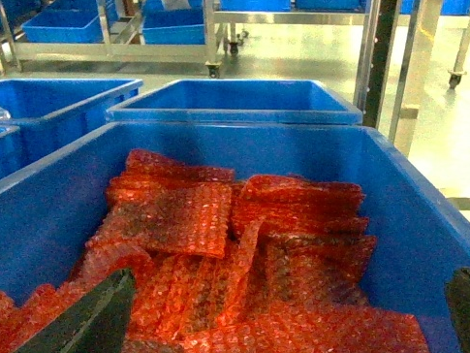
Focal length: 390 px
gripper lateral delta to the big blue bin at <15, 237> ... Left: 19.7 cm
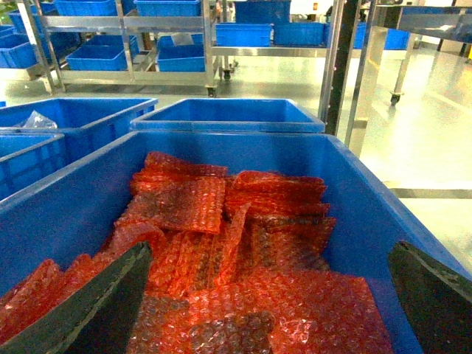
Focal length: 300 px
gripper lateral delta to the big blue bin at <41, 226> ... Left: 19.8 cm
